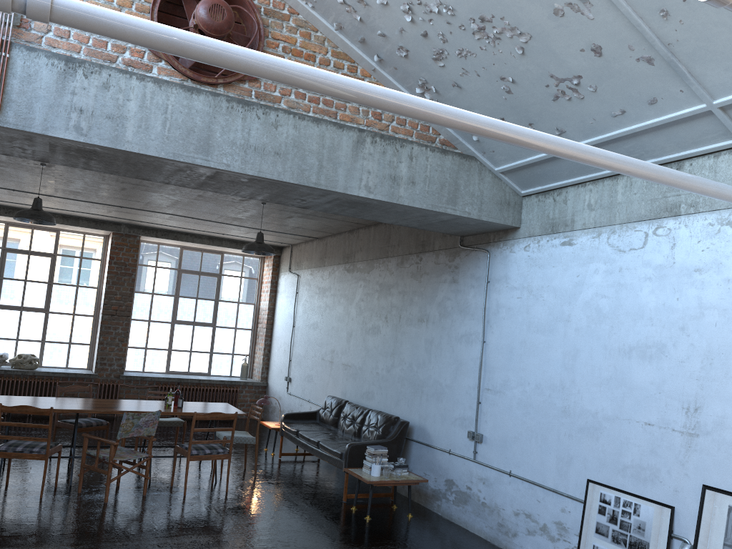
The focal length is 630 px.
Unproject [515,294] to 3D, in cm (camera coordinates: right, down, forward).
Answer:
(164, 22, 696)

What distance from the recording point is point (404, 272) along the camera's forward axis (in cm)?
923

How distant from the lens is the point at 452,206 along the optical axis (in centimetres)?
662

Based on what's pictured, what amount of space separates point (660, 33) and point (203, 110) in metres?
3.62

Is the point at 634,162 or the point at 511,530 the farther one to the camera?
the point at 511,530

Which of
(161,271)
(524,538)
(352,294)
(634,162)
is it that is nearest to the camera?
(634,162)

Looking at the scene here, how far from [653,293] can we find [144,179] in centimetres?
483

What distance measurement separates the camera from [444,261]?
8.30 meters

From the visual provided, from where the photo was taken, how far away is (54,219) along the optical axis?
26.6ft

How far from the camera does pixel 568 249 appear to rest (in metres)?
6.31

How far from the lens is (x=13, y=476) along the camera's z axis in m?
7.71

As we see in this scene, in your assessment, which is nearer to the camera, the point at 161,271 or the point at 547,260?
the point at 547,260

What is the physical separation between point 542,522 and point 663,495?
57.8 inches

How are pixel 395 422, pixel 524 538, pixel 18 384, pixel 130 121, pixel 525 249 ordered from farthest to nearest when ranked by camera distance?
pixel 18 384
pixel 395 422
pixel 525 249
pixel 524 538
pixel 130 121

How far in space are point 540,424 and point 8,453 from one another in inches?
226

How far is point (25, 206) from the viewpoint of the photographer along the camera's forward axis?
465 inches

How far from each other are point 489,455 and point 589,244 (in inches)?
102

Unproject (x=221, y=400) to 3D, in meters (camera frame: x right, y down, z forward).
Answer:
(-3.10, 2.72, 13.66)

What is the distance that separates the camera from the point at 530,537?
6.30m

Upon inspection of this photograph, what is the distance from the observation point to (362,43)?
19.7 feet

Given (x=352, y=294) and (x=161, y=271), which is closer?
(x=352, y=294)

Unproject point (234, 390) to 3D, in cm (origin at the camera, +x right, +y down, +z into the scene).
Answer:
(-283, 251, 1369)

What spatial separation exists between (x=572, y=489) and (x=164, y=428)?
27.4ft
